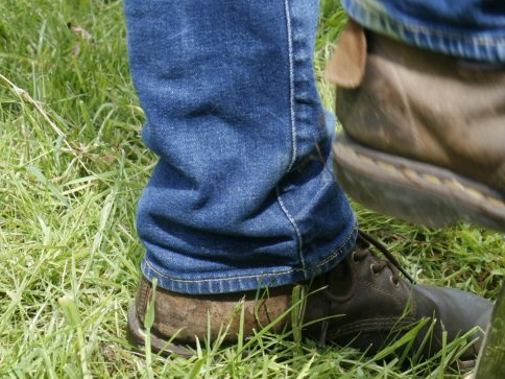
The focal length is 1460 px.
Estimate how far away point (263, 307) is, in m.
0.993
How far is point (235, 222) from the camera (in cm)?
94.5
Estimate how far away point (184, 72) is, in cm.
89.9
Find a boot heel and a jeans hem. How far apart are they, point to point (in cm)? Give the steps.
Boot heel: at (390, 189), depth ≈ 77.2 cm
Jeans hem: at (499, 42), depth ≈ 72.7 cm
Gap across the image ≈ 8.9 cm
Depth gap = 77.2 - 72.7 = 4.5 cm
Straight-line distance = √(gap across the image² + depth gap²) = √(8.9² + 4.5²) = 10.0 cm
